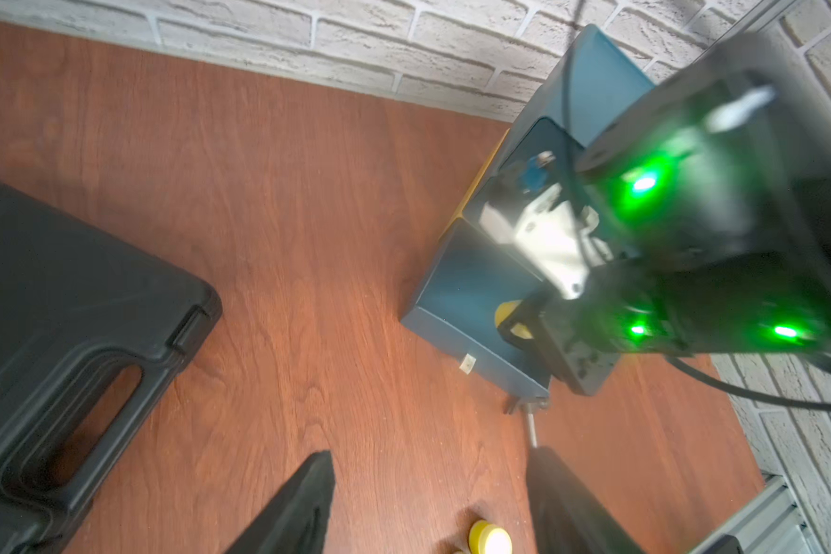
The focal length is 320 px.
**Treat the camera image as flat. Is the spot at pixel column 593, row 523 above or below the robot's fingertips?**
below

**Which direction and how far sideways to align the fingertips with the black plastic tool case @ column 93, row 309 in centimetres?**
25.0 to the left

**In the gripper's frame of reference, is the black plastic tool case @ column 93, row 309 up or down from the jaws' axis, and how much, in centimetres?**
3.5 down

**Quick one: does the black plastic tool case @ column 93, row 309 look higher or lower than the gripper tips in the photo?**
higher

